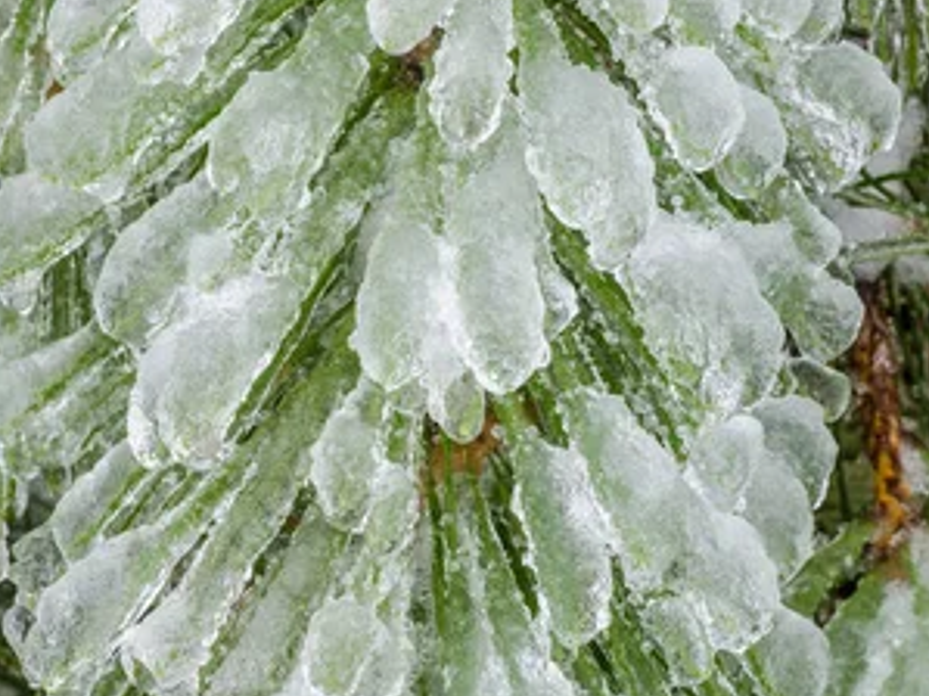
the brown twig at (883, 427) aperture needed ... 0.4 in.
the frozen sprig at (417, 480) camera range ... 20.7 in.
